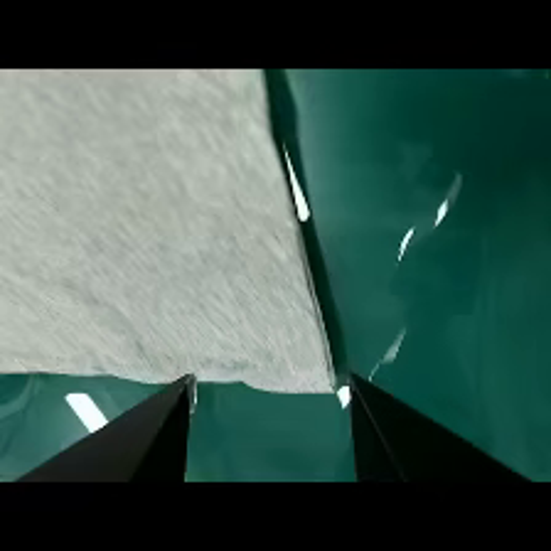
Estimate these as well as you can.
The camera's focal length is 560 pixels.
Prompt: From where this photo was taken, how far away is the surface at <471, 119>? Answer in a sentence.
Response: In camera coordinates, the surface at <471, 119> has a depth of 201mm.

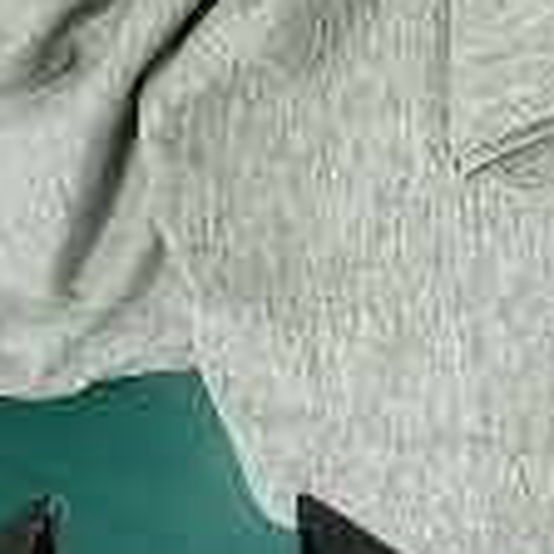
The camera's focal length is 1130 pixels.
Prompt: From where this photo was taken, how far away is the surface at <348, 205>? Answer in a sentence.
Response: In camera coordinates, the surface at <348, 205> has a depth of 346mm.

